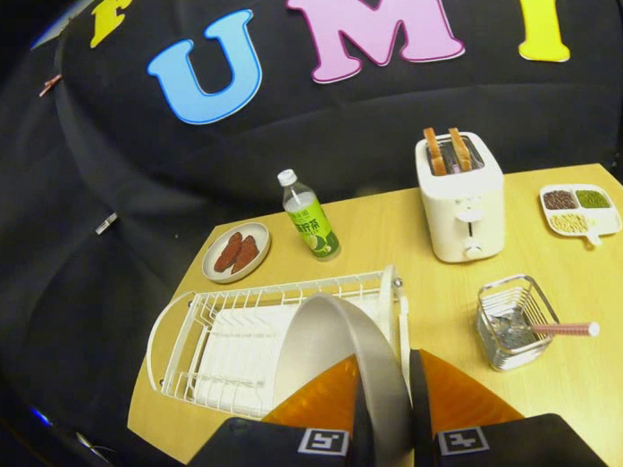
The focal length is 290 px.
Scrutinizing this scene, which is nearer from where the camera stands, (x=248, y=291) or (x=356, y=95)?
(x=248, y=291)

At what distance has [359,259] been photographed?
1.805ft

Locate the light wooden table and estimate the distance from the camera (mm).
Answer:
(620, 351), 177 mm

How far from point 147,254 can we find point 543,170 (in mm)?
1283

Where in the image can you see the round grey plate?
(334,351)

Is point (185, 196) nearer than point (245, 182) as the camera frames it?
No

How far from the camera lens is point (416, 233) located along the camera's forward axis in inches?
21.22

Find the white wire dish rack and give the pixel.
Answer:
(209, 341)

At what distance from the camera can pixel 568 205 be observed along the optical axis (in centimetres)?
38.9

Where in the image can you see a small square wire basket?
(509, 332)

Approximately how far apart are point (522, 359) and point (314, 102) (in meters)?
0.68

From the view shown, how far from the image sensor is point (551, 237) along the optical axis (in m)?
0.38

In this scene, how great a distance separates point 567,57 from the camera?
14.85 inches

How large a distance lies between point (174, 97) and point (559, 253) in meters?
0.94

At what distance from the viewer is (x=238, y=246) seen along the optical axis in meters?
0.72

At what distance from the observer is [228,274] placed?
65.8 cm

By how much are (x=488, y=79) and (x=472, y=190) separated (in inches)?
16.52

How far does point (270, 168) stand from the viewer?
75.4cm

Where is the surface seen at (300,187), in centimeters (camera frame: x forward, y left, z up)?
(49.4, 2.0, 8.8)

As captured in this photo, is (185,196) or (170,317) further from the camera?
(185,196)

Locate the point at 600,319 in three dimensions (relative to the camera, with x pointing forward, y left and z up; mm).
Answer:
(230, -373, -139)

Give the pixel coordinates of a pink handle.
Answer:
[562,329]
